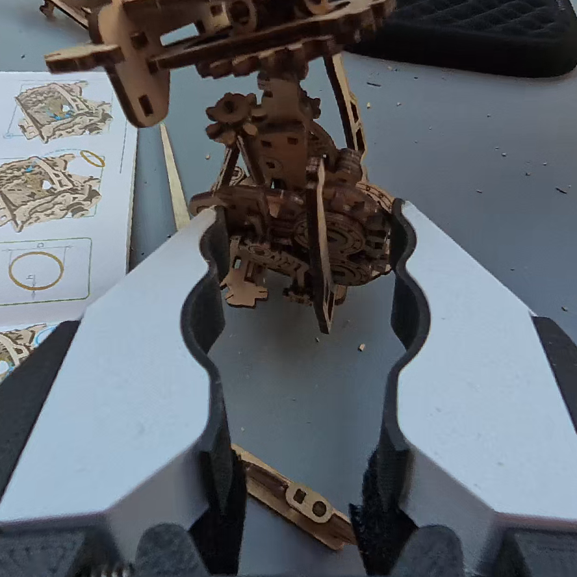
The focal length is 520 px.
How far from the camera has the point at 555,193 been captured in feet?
0.823

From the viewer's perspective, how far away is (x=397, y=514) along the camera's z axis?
16.5cm

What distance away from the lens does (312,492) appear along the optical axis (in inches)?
6.08

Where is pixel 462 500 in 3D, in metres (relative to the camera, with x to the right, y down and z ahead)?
(0.022, 0.026, 0.066)

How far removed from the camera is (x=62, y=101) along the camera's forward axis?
26.0cm

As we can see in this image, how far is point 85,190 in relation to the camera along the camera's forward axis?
22.3 cm

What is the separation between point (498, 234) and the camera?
0.234m

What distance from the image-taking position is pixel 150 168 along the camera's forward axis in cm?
24.1

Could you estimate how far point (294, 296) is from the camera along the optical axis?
0.167m

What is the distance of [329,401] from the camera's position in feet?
0.607
